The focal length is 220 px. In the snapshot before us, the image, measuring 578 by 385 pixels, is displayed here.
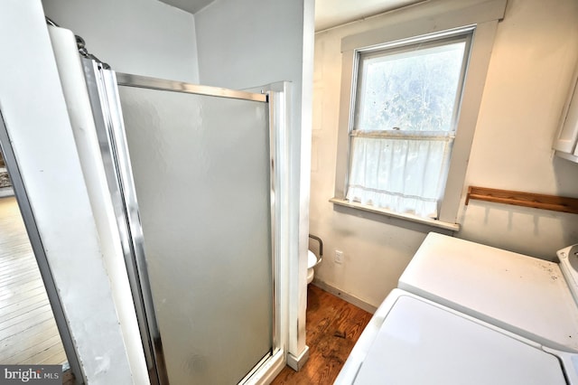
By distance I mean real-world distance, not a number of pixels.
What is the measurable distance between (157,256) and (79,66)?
0.58m

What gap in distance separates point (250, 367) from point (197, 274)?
0.79m

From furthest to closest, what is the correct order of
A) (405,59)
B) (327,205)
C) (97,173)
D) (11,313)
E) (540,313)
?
(327,205) > (405,59) > (540,313) > (11,313) > (97,173)

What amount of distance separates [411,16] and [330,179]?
46.9 inches

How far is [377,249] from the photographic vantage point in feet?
5.75

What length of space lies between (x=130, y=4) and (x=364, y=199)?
6.21 feet

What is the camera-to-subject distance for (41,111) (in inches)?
18.4

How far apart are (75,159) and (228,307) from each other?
0.87 meters

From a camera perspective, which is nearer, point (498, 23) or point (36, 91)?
point (36, 91)

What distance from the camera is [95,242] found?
0.57 metres

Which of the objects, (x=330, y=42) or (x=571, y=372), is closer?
(x=571, y=372)

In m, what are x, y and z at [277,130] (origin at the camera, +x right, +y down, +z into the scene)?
(-0.06, -0.31, 1.08)

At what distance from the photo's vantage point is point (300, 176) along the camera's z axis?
1.13m

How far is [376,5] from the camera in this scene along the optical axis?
52.7 inches

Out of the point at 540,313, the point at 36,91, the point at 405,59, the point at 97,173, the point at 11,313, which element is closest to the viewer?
the point at 36,91

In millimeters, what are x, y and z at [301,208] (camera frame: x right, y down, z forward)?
(66, 86, 1188)

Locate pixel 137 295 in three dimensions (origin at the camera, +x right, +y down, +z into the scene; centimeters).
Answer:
(-50, 34, 73)

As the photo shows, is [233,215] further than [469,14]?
No

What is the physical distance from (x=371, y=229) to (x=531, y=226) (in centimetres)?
87

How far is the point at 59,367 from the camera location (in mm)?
674

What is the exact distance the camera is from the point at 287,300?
1.34m

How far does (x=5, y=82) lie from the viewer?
43cm

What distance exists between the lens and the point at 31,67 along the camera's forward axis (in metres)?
0.45
